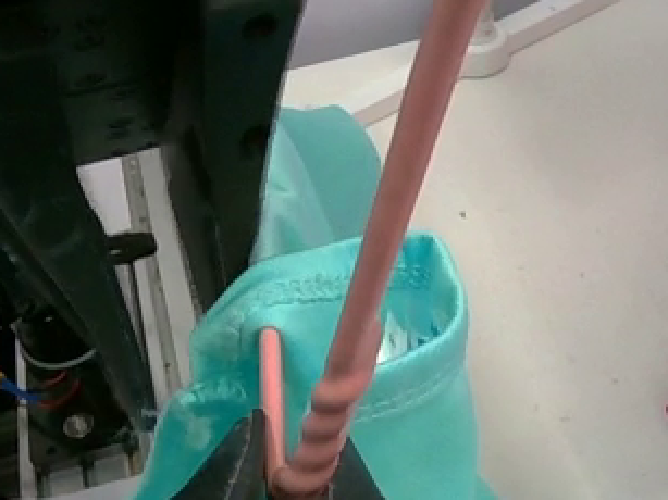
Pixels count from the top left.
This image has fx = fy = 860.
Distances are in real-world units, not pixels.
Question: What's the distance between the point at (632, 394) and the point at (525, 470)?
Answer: 0.089 m

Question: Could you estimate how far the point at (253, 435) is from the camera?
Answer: 0.130 m

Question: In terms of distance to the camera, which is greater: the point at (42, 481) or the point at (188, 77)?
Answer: the point at (42, 481)

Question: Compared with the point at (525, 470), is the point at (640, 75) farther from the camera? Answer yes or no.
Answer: yes

